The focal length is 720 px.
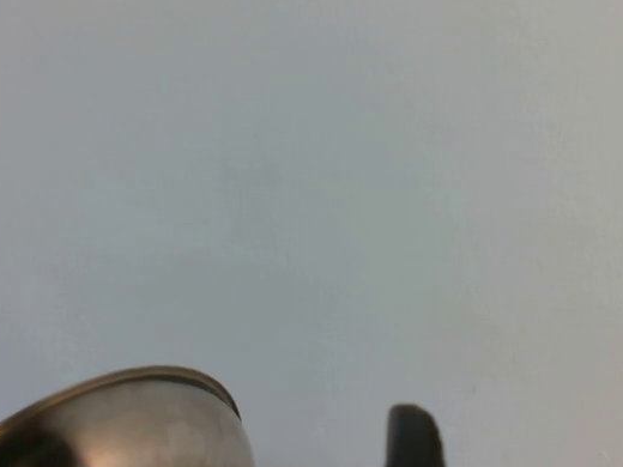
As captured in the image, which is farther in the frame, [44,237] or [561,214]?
[44,237]

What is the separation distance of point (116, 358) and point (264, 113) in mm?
254

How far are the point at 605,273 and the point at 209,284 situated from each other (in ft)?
0.857

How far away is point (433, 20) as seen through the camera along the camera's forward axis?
37.4cm

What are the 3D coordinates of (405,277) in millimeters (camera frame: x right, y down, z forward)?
(56, 26, 433)

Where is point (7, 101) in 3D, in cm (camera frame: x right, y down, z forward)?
(-22.0, -9.6, 53.3)

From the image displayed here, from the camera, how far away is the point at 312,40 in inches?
16.04

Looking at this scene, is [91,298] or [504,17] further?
[91,298]

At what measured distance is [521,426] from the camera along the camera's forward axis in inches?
16.48

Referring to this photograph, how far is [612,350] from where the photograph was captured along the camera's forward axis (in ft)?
1.242

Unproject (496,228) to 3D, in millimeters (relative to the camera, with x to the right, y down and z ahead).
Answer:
(100, -3, 394)

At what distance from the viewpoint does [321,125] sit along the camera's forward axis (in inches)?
16.68

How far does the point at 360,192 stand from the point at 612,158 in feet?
0.453

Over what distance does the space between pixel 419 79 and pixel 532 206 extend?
8.9cm

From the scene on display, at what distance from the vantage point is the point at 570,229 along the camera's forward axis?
0.374 metres

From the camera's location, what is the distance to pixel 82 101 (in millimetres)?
500

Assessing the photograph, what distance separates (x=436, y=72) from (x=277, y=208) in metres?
0.135

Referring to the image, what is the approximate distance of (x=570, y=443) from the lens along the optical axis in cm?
40.4

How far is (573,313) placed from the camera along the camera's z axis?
38.4 centimetres

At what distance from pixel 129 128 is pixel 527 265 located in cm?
27.1

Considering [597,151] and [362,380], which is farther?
[362,380]
